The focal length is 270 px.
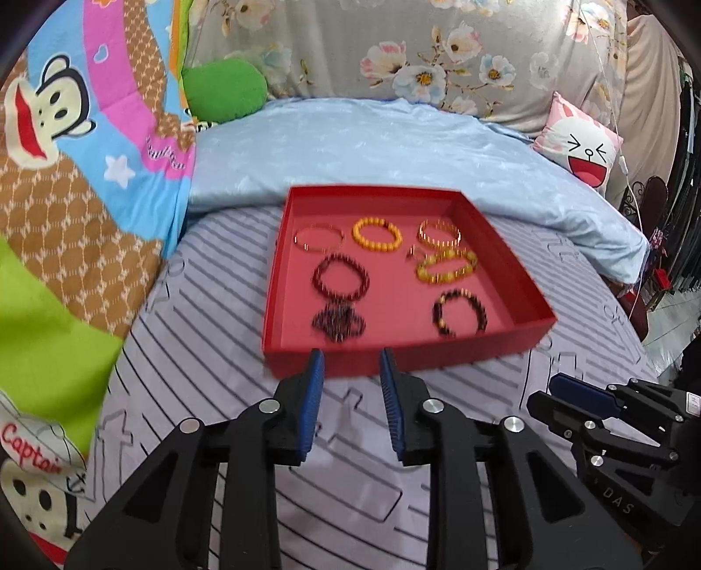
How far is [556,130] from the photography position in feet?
2.325

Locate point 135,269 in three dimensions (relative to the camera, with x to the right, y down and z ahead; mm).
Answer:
(-268, -19, 256)

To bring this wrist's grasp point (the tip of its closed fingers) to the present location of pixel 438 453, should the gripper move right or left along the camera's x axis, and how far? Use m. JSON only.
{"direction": "right", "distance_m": 0.023}

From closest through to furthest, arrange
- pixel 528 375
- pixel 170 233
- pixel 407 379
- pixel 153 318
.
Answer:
pixel 407 379 → pixel 528 375 → pixel 153 318 → pixel 170 233

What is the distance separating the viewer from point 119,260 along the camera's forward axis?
25.0 centimetres

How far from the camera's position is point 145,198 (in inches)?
11.98

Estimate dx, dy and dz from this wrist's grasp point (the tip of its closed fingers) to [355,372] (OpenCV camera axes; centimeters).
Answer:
(0.4, 2.9, 6.1)

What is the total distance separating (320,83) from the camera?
834mm

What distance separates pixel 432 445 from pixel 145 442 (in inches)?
8.41

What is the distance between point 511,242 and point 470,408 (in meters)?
0.273

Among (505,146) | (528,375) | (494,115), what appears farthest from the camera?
(494,115)

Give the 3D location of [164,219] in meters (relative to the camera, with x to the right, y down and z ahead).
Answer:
(-0.263, -0.093, 0.308)

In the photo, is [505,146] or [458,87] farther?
[458,87]

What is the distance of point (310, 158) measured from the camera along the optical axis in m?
0.430

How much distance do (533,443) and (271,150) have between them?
54.9cm

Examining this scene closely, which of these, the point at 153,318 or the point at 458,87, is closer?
the point at 153,318

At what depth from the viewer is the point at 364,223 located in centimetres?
34.7

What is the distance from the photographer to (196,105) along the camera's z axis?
60.5cm

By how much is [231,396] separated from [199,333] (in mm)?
71

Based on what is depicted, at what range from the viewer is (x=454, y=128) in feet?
2.468

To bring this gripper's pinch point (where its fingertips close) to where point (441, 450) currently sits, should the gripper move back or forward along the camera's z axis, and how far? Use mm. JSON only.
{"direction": "back", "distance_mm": 73}

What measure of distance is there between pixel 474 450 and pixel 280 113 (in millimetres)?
957

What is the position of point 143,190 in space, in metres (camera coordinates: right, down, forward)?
(-0.321, -0.147, 0.306)

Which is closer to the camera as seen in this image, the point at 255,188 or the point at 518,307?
the point at 518,307

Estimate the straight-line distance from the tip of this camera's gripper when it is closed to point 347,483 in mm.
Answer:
99

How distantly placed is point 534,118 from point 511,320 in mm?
1166

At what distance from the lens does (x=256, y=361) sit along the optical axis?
20.6 centimetres
